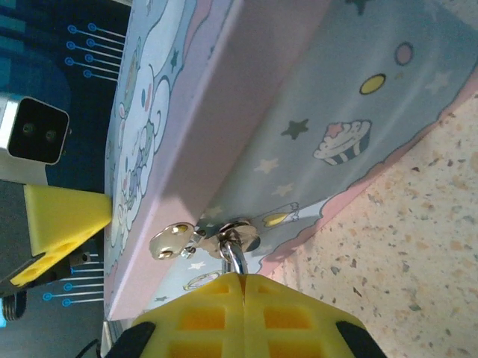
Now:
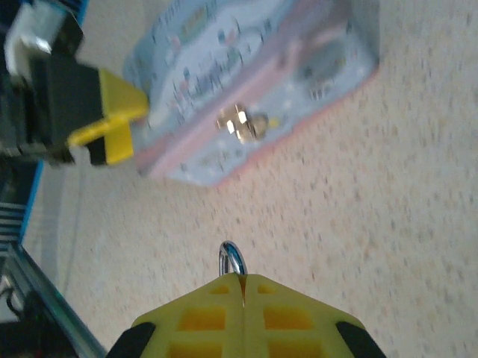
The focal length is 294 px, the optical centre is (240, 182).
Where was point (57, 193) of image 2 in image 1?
hidden
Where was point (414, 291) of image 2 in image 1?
out of view
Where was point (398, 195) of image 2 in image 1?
out of view
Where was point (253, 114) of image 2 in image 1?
moved
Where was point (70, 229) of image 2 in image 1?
hidden
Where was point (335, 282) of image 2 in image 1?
out of view
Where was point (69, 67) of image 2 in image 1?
moved
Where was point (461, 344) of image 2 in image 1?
out of view
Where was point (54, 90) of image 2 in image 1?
moved
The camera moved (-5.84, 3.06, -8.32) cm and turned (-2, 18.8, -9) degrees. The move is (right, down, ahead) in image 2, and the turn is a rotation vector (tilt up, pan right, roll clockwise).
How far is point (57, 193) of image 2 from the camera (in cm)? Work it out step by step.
Same point in image 1: hidden, so can't triangulate
Depth ≈ 53.2 cm
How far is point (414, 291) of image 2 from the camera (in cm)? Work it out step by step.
Same point in image 1: out of view, so can't triangulate
Depth ≈ 15.6 cm
